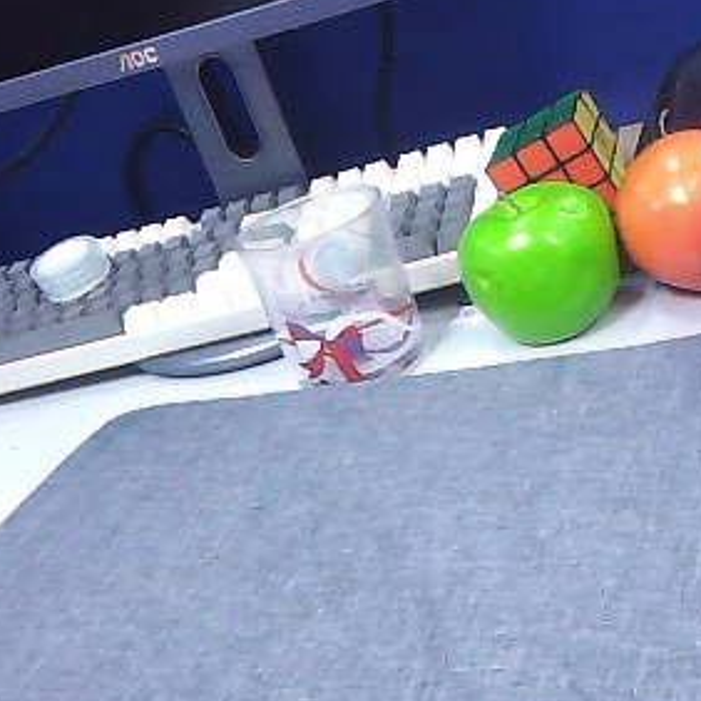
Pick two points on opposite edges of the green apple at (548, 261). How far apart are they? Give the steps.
Physical span: about 7.9 cm
Edges: (460, 272), (618, 253)
Span in pixels = sqrt((618 - 460)^2 + (272 - 253)^2) = 159 px
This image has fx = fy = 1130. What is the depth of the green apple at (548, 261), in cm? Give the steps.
Distance = focal length * physical span / span in pixels = 1130 * 7.9 / 159 = 56.1 cm
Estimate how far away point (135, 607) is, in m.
0.43
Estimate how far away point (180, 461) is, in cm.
52.7
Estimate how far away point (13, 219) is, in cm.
84.9
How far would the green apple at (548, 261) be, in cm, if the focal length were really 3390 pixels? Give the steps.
Distance = focal length * physical span / span in pixels = 3390 * 7.9 / 159 = 168.4 cm
